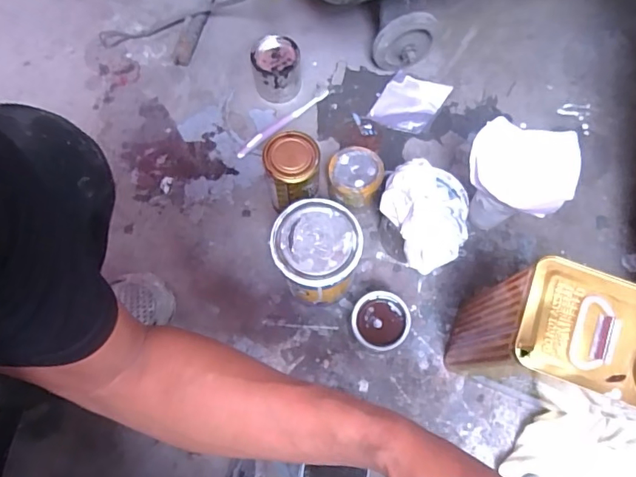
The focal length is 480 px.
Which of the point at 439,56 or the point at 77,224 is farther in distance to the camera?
the point at 439,56

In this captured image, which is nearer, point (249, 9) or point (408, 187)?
point (408, 187)

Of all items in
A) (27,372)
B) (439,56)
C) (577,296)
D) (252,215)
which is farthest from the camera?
(439,56)

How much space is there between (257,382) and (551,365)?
244 millimetres

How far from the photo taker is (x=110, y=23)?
0.848 metres

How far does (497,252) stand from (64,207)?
0.580m

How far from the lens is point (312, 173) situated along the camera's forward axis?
608 millimetres

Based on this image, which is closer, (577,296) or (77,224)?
(77,224)

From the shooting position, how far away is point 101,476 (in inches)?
23.72

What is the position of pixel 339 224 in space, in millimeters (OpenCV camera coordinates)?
(26, -17, 570)

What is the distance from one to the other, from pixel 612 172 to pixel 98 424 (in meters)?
0.834

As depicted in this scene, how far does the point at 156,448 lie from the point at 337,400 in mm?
402

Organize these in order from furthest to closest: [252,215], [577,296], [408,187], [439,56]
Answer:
[439,56], [252,215], [408,187], [577,296]

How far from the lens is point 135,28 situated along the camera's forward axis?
33.48 inches

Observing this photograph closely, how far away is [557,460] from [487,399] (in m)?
0.104

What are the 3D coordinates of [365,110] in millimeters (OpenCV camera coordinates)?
(78, -209, 781)

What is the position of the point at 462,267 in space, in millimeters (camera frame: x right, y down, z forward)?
(209, 42, 689)

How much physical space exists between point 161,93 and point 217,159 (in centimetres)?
15.8

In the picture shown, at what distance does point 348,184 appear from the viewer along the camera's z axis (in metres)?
0.663

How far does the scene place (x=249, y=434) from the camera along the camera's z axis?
0.338m

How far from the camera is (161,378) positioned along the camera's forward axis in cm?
35.0

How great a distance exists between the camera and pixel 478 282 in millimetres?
683

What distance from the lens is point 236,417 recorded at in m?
0.338
